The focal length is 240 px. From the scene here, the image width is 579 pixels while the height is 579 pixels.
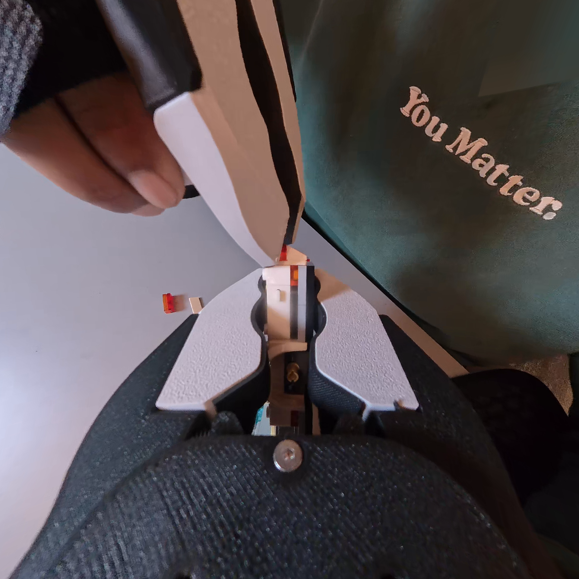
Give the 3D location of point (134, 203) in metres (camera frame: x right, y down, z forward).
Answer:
(-0.048, -0.027, 0.075)

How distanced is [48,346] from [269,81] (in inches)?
9.51

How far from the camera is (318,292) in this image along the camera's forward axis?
0.351 ft

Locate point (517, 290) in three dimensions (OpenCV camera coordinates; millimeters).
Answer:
(177, 1, 189)

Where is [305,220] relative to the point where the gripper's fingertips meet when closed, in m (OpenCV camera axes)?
(0.019, -0.075, 0.152)

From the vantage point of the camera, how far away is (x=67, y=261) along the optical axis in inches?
8.61

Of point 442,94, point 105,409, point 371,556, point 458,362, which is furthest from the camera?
point 458,362

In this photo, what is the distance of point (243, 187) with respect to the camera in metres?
0.07

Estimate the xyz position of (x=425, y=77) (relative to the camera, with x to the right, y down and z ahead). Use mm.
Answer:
(94, -146, 168)

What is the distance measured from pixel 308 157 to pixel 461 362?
0.27 meters

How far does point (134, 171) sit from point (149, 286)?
7.19 inches

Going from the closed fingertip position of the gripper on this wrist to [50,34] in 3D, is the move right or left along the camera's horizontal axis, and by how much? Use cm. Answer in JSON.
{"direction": "left", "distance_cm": 4.1}

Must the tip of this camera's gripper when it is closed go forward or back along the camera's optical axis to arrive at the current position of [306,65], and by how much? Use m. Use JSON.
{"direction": "forward", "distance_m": 0.072}

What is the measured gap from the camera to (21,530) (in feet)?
0.49

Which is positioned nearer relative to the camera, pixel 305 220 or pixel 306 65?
pixel 306 65

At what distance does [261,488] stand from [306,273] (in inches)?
2.72

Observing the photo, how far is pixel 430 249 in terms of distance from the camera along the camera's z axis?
215 millimetres

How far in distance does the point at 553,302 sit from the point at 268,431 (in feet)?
0.73

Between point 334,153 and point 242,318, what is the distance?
0.683 ft

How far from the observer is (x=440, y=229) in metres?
0.20

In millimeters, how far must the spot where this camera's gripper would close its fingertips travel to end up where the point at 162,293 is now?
142

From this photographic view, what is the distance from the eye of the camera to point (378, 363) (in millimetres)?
75

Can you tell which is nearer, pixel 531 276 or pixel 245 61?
pixel 245 61

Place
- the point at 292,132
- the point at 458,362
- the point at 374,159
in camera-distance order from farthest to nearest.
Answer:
the point at 458,362, the point at 374,159, the point at 292,132

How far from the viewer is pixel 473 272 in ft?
0.67

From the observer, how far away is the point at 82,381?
7.33 inches
